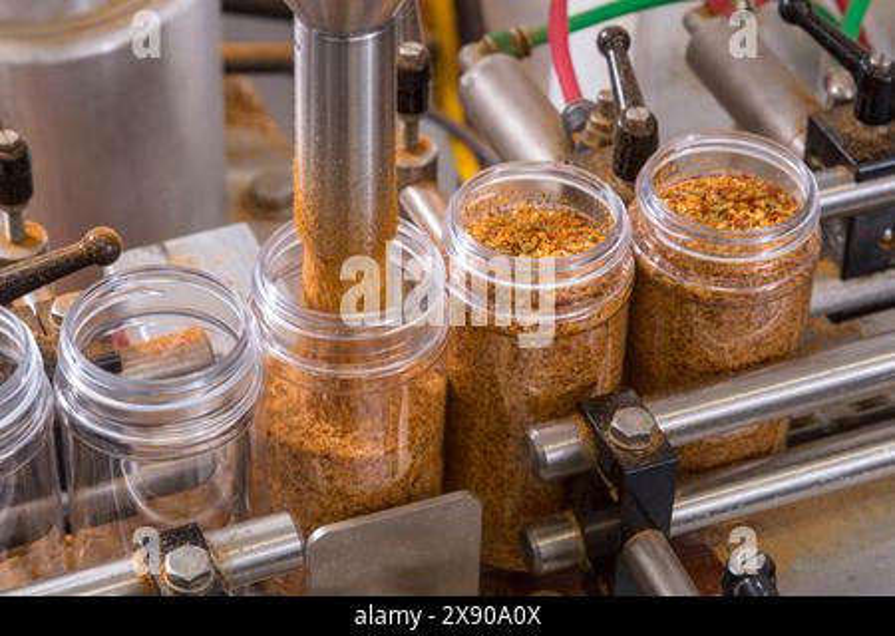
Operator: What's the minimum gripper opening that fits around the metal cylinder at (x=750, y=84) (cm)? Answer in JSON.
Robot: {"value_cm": 3.0}
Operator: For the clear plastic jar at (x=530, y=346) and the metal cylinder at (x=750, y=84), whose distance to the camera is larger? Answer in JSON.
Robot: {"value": "metal cylinder"}
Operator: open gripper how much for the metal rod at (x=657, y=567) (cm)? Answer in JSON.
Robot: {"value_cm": 1.6}
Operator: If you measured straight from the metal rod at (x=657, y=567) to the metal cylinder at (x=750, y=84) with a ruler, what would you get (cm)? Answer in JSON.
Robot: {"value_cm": 27.9}
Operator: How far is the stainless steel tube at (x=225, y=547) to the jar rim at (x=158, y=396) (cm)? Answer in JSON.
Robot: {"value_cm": 5.5}
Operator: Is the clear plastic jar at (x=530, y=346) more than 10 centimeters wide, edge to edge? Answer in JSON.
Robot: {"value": false}
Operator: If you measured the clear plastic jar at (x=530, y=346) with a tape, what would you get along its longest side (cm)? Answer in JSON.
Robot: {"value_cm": 14.1}
